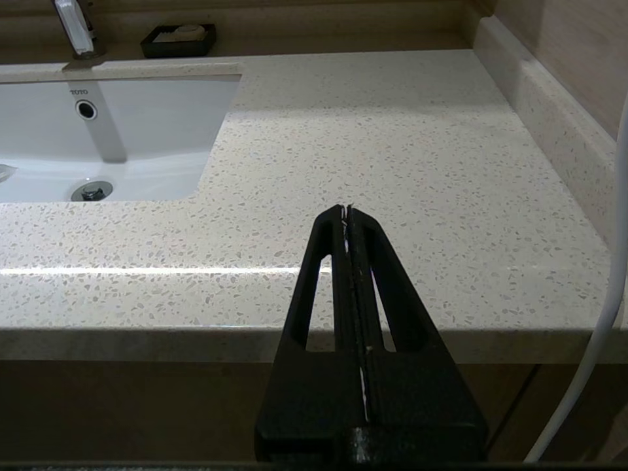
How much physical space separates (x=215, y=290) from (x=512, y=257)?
0.616 feet

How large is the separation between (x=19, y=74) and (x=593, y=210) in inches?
27.34

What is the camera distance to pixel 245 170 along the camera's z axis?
0.359 metres

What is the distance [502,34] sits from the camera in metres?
0.445

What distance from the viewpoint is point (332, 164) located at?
35.5 cm

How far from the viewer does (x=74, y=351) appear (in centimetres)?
26.3

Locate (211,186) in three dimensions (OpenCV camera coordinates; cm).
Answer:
(-8.4, -4.0, 34.6)

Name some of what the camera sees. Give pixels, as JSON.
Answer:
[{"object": "white cable", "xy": [621, 216]}]

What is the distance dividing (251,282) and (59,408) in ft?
0.675

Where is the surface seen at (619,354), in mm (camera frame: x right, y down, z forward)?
(174, 68, 237)

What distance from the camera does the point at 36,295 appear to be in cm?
26.8

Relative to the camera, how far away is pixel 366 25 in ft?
1.950

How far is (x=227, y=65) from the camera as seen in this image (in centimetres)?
54.6

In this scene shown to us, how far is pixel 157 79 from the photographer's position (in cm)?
56.2

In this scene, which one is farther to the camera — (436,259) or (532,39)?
(532,39)

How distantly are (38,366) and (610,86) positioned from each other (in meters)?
0.438

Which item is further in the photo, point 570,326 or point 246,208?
point 246,208

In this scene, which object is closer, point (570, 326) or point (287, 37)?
point (570, 326)
